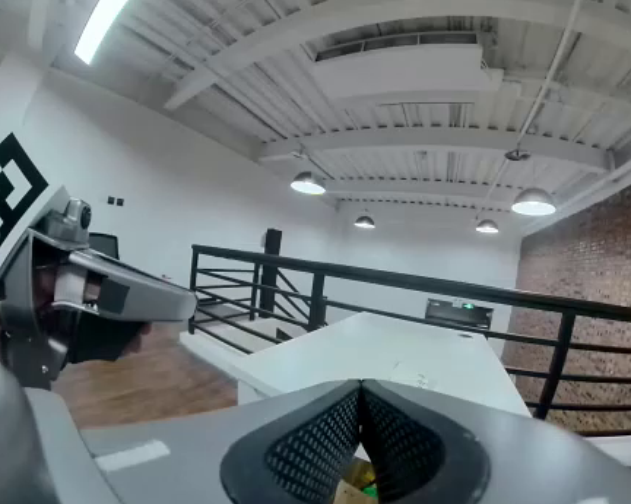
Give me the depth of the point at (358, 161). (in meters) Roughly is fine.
The point at (358, 161) sits about 4.3 m away.
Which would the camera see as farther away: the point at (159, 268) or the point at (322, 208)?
That's the point at (322, 208).
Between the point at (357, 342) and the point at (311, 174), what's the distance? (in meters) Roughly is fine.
It comes to 2.8 m.
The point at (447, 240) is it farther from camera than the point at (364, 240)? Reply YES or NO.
NO
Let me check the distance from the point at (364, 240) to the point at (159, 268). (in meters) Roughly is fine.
My estimate is 5.2 m.
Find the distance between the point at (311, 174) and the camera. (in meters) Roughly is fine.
3.1 m, roughly.
